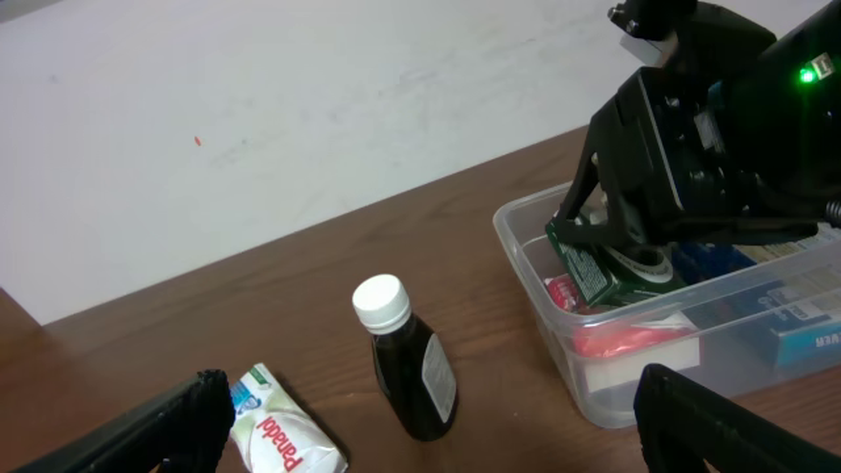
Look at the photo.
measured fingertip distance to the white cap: 0.14 metres
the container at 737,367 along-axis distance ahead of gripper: 0.10 metres
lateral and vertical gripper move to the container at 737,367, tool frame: Right by 0.17 metres, then down by 0.09 metres
